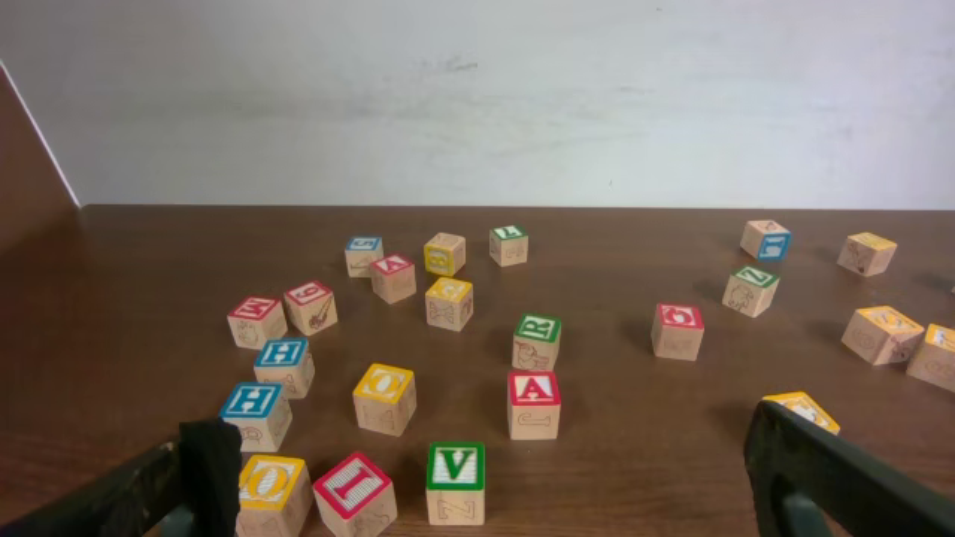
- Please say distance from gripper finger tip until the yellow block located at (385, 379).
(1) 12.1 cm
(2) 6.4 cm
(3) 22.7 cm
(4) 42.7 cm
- 3
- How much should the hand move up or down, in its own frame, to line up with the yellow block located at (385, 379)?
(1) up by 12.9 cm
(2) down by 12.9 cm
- 2
